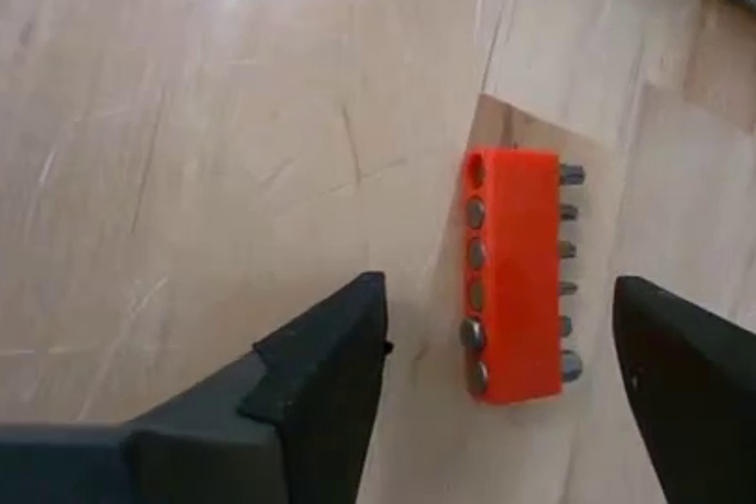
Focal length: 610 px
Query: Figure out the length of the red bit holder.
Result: 0.047 m
